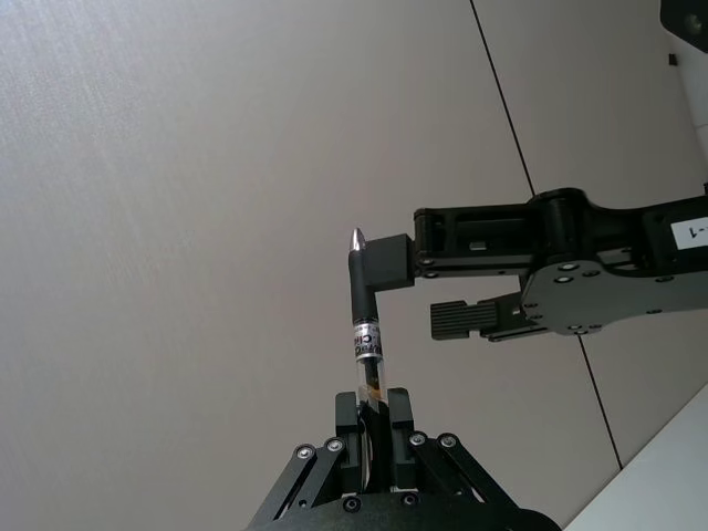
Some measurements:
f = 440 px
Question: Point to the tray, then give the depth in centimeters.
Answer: Tray not found.

